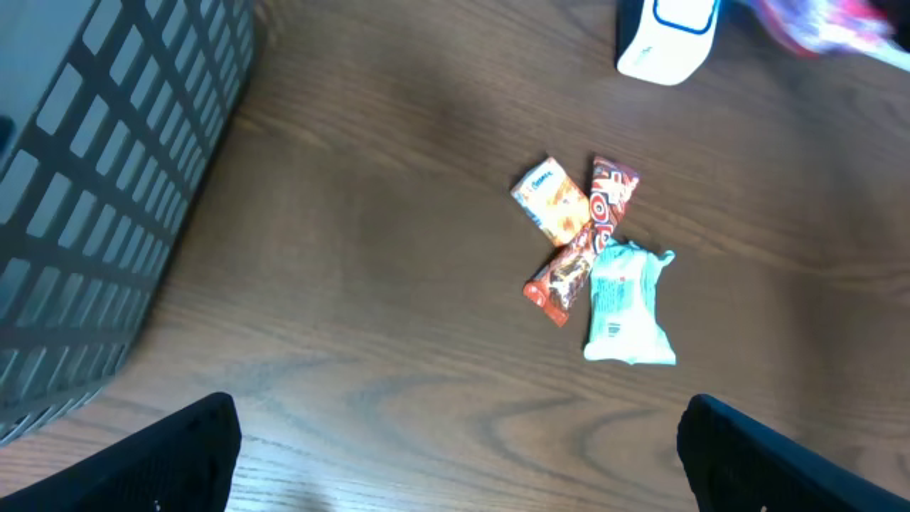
Operator: Could you estimate how far the teal packet is from the fingertips of the gripper in inches? Just the number.
Robot: 15.8
